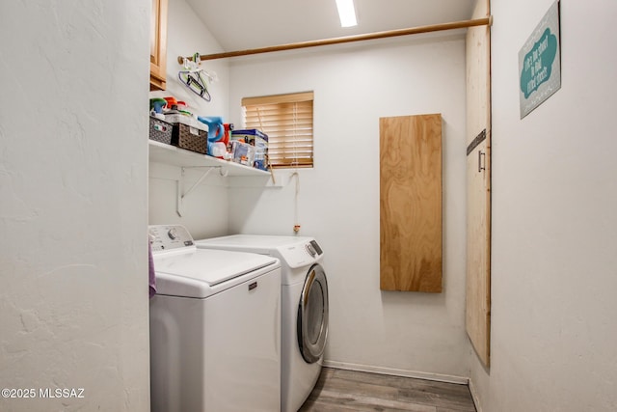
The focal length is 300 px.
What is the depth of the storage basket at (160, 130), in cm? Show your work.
Opposite edges: (150, 115), (170, 144)
Physical size ≈ 16.3 cm
Size in the image = sqrt((170 - 150)^2 + (144 - 115)^2) = 35 px
Distance = focal length * physical size / size in the image = 300 * 16.3 / 35 = 139.7 cm
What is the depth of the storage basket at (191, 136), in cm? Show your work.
Opposite edges: (171, 132), (207, 143)
Physical size ≈ 19.1 cm
Size in the image = sqrt((207 - 171)^2 + (143 - 132)^2) = 38 px
Distance = focal length * physical size / size in the image = 300 * 19.1 / 38 = 150.8 cm
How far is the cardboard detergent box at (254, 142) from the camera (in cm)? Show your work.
Opposite edges: (256, 129), (256, 168)
Physical size ≈ 30.4 cm
Size in the image = 168 - 129 = 39 px
Distance = focal length * physical size / size in the image = 300 * 30.4 / 39 = 233.8 cm
